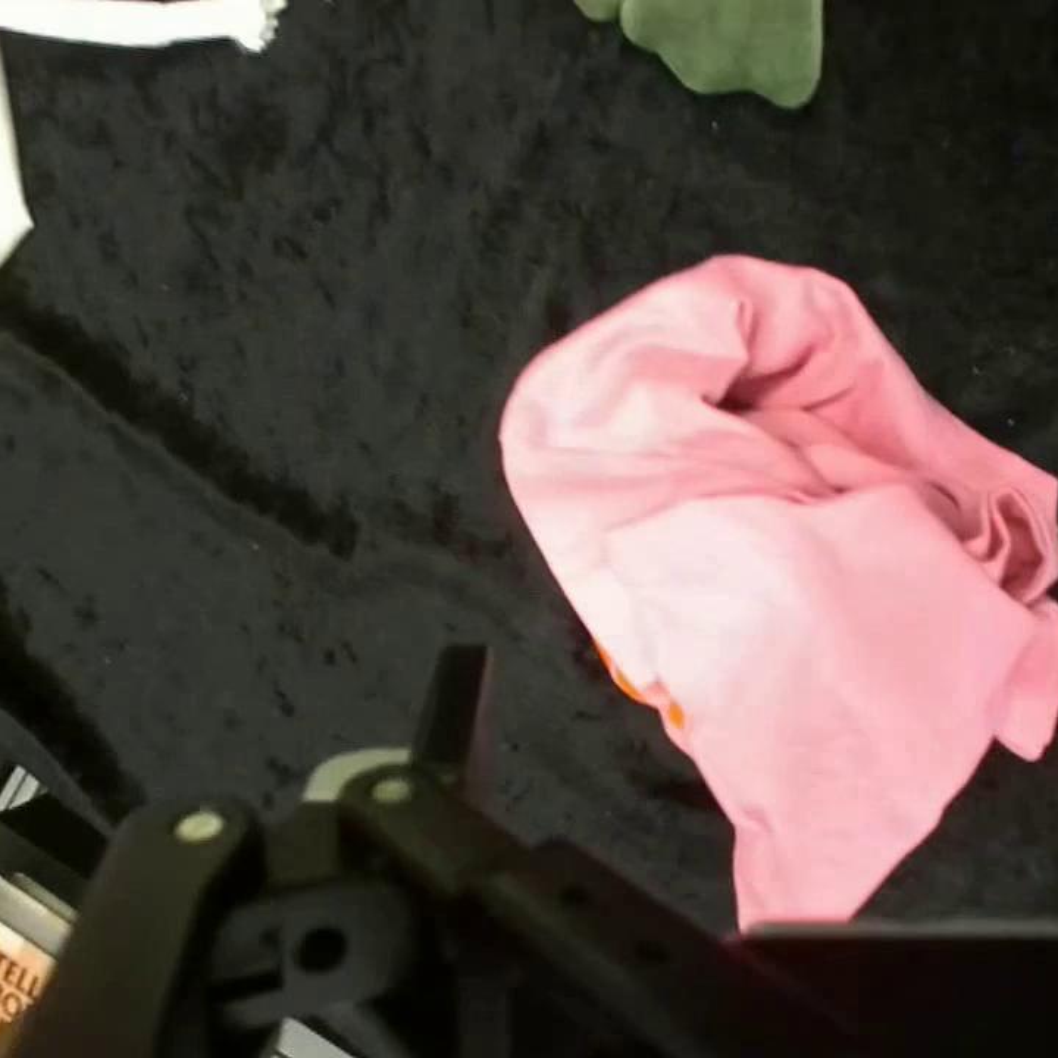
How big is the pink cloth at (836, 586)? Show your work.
Real span ≈ 16.6 cm
Opposite edges: (671, 278), (950, 799)
Span in the image = √((950 - 671)² + (799 - 278)²) = 591 px
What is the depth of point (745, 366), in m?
0.305
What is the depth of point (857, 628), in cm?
28.1
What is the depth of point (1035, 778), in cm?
32.8
